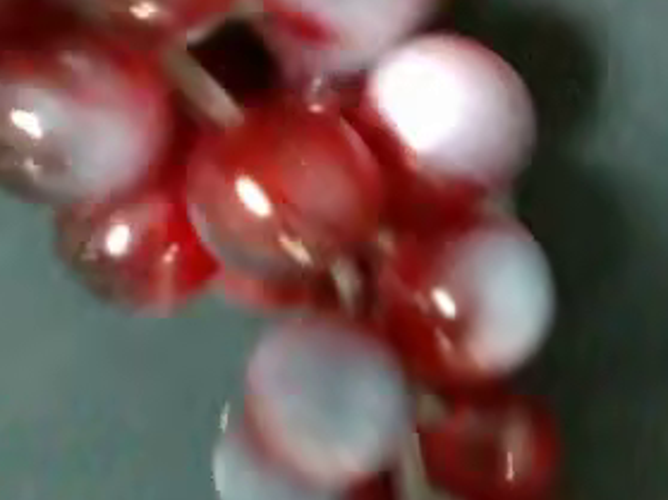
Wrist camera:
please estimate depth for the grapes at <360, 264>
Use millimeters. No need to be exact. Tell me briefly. About 156 mm.
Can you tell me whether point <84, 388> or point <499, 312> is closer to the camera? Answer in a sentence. It looks like point <499, 312> is nearer.
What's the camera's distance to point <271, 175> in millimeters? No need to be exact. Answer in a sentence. It's roughly 138 mm from the lens.
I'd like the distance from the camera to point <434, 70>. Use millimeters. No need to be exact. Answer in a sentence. I'd estimate 151 mm.
